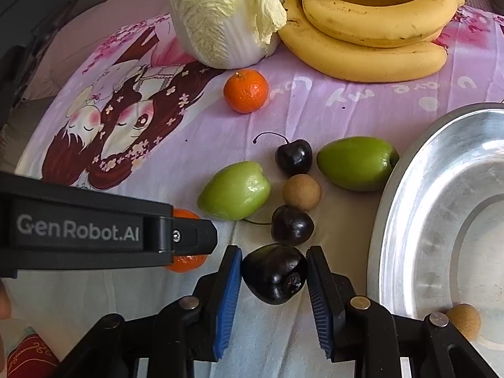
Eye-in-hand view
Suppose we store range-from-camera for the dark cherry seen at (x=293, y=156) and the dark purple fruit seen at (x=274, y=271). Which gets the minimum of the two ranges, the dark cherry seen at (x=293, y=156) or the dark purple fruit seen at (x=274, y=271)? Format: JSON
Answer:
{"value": "the dark purple fruit"}
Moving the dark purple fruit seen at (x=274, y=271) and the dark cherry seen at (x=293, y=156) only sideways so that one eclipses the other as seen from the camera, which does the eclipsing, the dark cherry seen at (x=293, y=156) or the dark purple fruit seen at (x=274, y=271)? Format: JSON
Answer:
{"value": "the dark purple fruit"}
